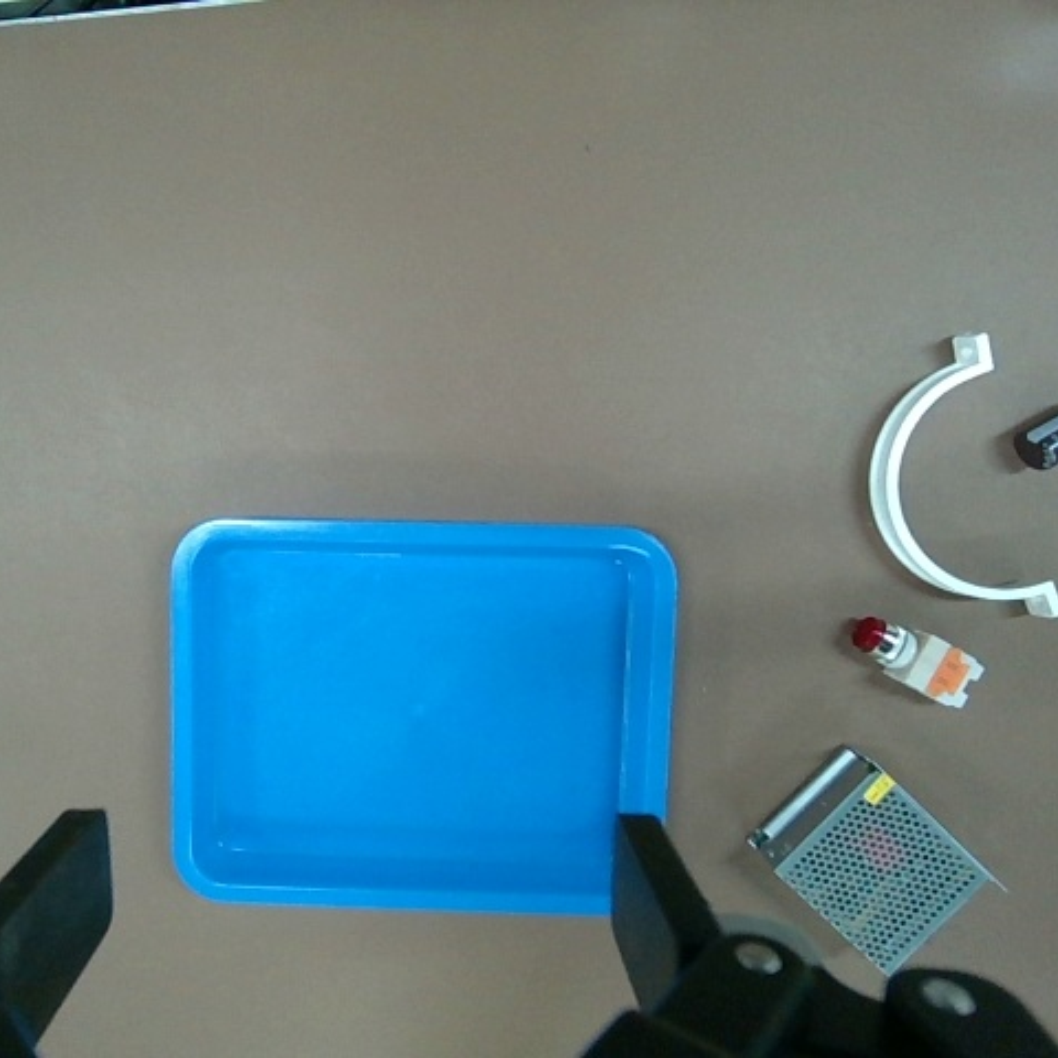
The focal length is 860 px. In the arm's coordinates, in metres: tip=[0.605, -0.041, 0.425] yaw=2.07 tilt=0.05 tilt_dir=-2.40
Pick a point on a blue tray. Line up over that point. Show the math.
Blue tray: pixel (424, 706)
Where the gripper would land: (409, 605)
Offset right in the picture: about 0.009 m
Offset up in the picture: about -0.071 m
Picture right, in the arm's axes = (cos(yaw), sin(yaw)) = (cos(2.07), sin(2.07)) = (-0.479, 0.878)
Picture up, in the arm's axes = (-sin(yaw), cos(yaw)) = (-0.878, -0.479)
Move = offset right * picture right + offset up * picture up = 0.009 * (-0.479, 0.878) + (-0.071) * (-0.878, -0.479) = (0.058, 0.042) m
New position = tip + move = (0.605, -0.041) + (0.058, 0.042) = (0.663, 0.001) m
Distance to move = sqrt(0.058^2 + 0.042^2) = 0.072 m
Lined up before the move (within 0.02 m)? 0.072 >= 0.02, so no
